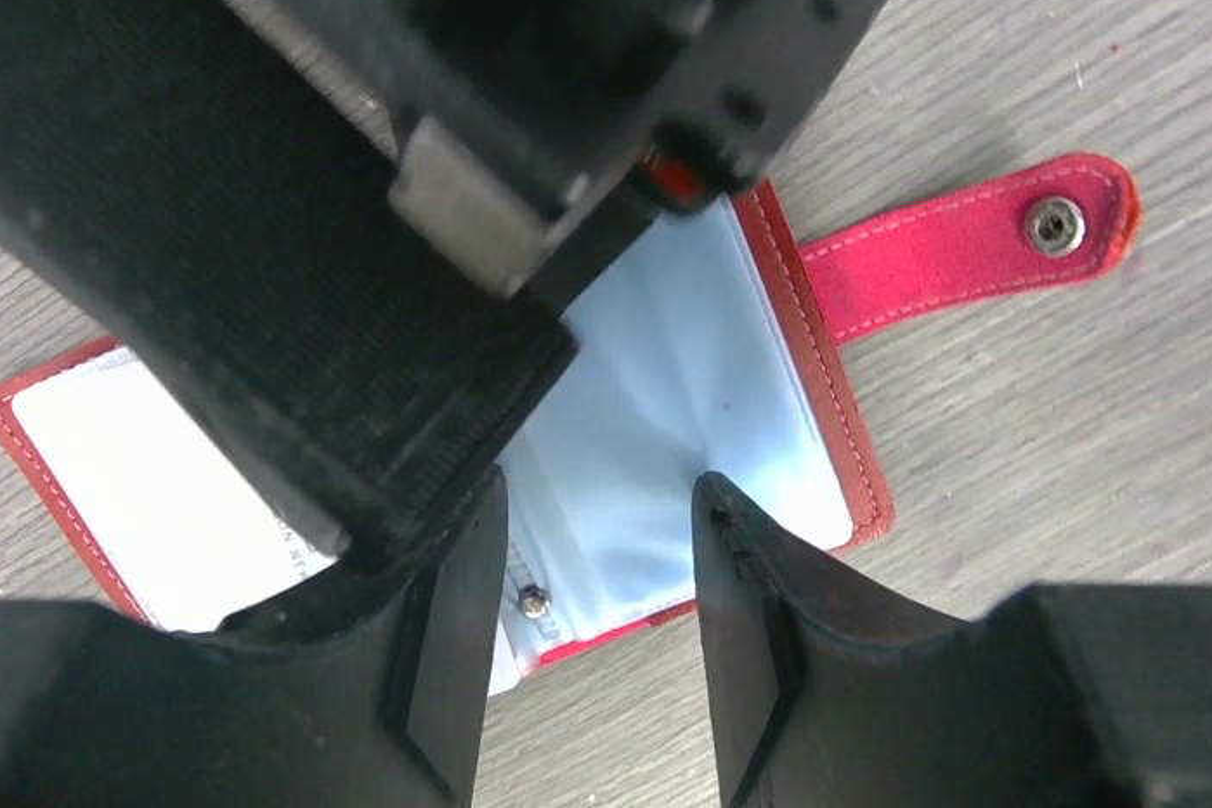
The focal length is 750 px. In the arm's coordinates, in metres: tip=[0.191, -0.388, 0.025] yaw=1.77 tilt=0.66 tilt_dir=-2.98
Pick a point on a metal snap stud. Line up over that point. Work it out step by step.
Metal snap stud: pixel (1055, 217)
Where the gripper would land: (595, 483)
Gap right in the picture ~ 0.075 m
Gap up in the picture ~ 0.052 m
Picture right, in the arm's axes = (cos(yaw), sin(yaw)) = (cos(1.77), sin(1.77)) = (-0.198, 0.980)
Picture up, in the arm's axes = (-sin(yaw), cos(yaw)) = (-0.980, -0.198)
Move = gap right * picture right + gap up * picture up = 0.075 * (-0.198, 0.980) + 0.052 * (-0.980, -0.198) = (-0.066, 0.063) m
Goal = tip + move = (0.191, -0.388) + (-0.066, 0.063) = (0.125, -0.325) m
Length of the move = sqrt((-0.066)**2 + 0.063**2) = 0.091 m
Lined up before the move (within 0.02 m)? 0.091 >= 0.02, so no
